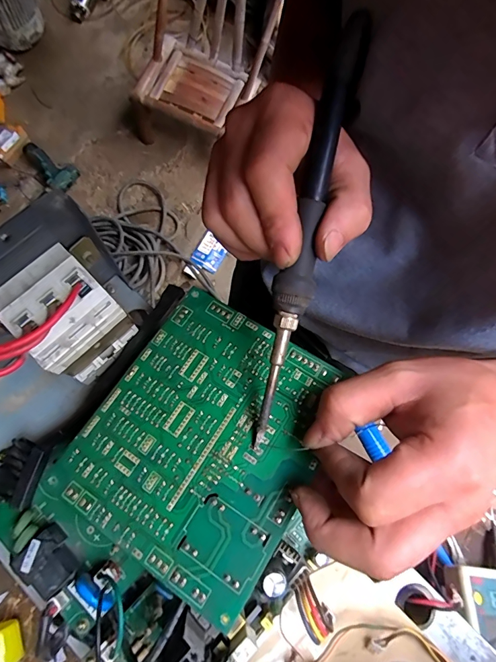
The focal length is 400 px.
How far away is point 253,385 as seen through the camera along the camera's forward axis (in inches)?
9.02

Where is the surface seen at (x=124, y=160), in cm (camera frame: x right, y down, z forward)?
(-36.2, -49.7, 115.5)

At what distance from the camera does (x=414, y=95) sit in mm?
218

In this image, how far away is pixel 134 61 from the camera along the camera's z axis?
1124 mm

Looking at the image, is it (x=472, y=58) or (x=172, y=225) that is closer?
(x=472, y=58)

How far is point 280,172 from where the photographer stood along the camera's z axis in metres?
0.178

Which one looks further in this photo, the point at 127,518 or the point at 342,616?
the point at 342,616

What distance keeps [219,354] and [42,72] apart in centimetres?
117.9

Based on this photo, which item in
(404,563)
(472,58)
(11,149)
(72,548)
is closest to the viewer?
(404,563)

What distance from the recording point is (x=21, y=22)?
928 mm

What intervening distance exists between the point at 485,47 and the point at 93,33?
48.50 inches

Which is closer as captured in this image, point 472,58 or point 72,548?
point 472,58

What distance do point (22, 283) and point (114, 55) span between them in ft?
3.786

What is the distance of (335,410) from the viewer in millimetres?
192

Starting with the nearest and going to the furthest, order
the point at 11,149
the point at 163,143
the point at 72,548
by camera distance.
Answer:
1. the point at 72,548
2. the point at 11,149
3. the point at 163,143

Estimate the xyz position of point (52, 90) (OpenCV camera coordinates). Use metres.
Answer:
(-0.516, -0.636, 1.047)

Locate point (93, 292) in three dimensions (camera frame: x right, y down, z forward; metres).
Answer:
(-0.087, -0.022, 0.224)

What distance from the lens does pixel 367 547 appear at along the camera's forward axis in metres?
0.162

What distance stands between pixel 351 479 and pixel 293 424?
0.055 metres

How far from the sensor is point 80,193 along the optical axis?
1.117 m

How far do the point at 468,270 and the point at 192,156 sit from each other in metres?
1.119

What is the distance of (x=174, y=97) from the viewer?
3.393 feet

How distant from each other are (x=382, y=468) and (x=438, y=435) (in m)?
0.027
